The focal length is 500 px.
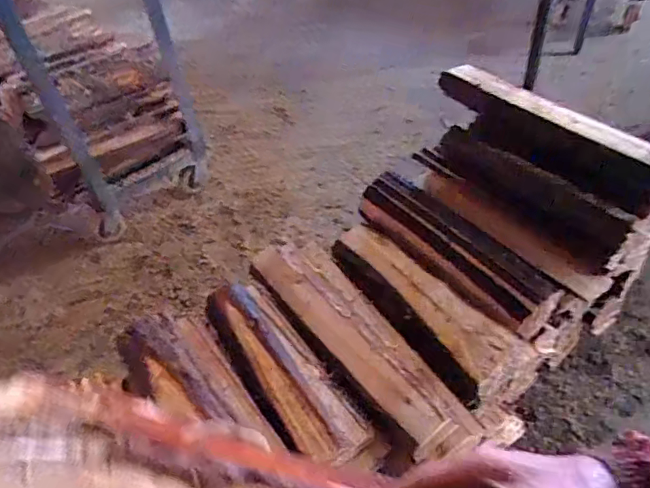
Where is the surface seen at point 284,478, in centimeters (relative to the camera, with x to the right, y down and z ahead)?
(-2.5, 14.4, 30.8)

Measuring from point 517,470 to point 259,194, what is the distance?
1655 millimetres

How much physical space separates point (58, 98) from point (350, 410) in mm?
1286

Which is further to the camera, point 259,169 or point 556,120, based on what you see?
point 259,169

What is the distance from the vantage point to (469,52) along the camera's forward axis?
222.8cm

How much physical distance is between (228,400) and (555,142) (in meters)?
0.832

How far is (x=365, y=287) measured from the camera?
1.117 m

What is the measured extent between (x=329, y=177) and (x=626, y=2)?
129.2 centimetres

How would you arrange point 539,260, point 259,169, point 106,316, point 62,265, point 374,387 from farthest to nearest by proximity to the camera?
point 259,169 > point 62,265 > point 106,316 > point 539,260 > point 374,387

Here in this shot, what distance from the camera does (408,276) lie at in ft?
3.628

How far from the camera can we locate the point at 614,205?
1005 mm

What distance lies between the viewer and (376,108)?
6.650ft

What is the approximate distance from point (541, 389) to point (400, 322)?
53.5 centimetres

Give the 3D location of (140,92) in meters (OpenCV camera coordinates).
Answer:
(-0.596, -0.490, 1.618)

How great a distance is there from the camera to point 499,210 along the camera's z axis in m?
1.131

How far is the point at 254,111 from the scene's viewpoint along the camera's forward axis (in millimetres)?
2218

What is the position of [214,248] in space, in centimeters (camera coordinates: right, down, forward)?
(-38.9, 1.5, 176.7)

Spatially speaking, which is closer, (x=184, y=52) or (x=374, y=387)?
(x=374, y=387)

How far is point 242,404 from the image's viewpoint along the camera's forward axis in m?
0.910

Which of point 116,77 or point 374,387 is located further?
point 116,77

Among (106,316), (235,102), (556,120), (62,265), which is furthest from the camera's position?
(235,102)

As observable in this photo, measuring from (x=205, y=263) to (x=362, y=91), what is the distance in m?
0.950

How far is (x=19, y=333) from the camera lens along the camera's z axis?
159.4 cm
